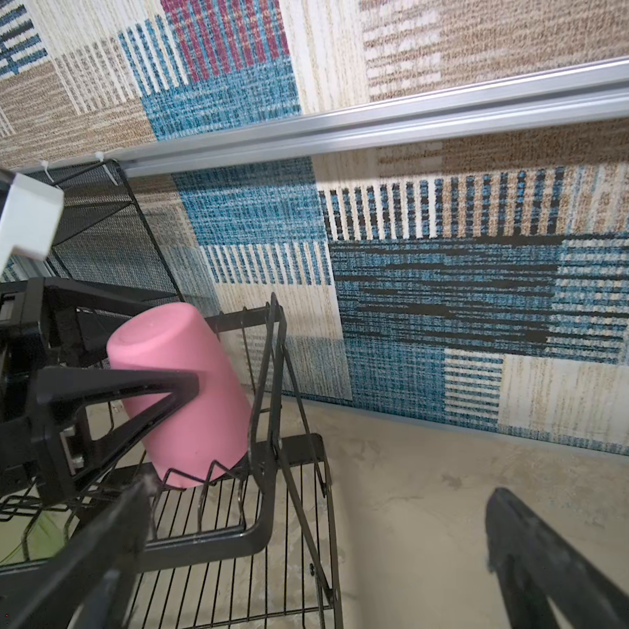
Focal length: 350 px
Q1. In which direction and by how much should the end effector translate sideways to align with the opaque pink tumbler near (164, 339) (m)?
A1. left by 0.094

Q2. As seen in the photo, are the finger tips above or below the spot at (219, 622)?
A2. Above.

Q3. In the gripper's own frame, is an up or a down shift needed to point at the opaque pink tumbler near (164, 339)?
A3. down

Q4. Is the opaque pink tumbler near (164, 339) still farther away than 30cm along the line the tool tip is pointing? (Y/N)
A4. N.

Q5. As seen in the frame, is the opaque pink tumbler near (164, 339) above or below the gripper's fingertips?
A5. Above.

